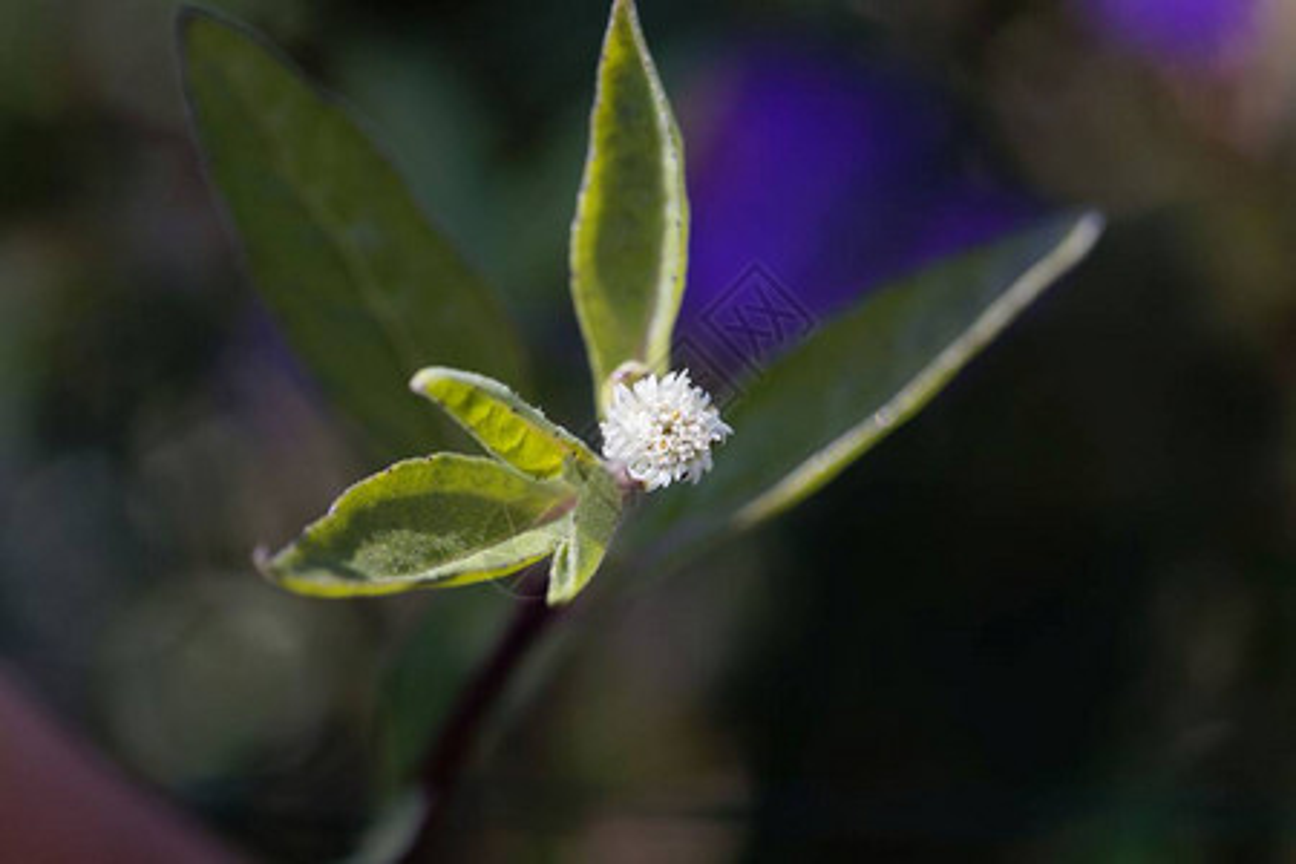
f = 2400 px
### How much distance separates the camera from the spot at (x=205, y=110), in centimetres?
17.0 centimetres

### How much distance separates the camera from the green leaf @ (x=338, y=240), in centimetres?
17.4 centimetres

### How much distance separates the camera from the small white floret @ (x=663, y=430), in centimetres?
14.0 centimetres

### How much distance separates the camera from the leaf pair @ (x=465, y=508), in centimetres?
14.0 centimetres

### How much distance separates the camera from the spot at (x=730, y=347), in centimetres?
15.5 centimetres

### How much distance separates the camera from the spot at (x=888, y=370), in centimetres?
16.3 centimetres

